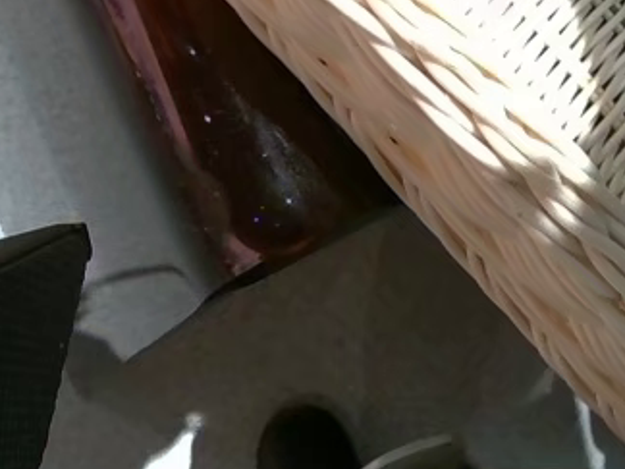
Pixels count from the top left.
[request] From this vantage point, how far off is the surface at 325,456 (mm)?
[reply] 472 millimetres
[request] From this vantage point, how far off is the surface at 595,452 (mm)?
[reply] 512 millimetres
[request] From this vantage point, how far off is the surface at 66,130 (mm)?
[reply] 503 millimetres
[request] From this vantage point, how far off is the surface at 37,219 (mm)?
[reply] 491 millimetres
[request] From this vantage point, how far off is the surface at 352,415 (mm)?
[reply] 505 millimetres
